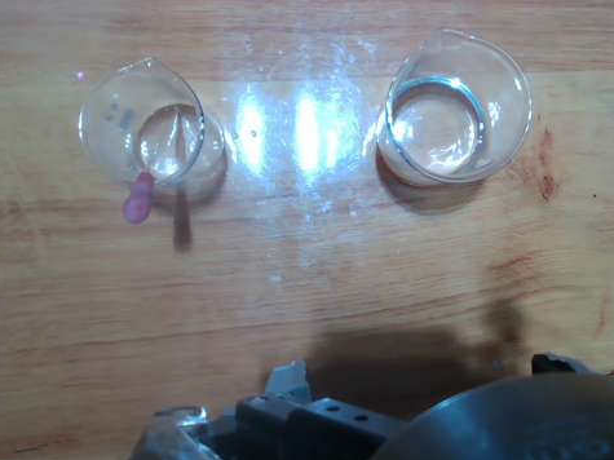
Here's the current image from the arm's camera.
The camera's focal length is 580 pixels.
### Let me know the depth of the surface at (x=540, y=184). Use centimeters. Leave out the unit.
42.3

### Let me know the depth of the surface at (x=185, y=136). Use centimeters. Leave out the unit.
42.7

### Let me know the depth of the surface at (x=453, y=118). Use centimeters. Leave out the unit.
41.8

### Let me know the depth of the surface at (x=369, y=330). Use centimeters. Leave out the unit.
42.7

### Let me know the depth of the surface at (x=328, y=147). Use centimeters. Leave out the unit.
42.5

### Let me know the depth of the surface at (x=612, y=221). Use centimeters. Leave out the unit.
42.3

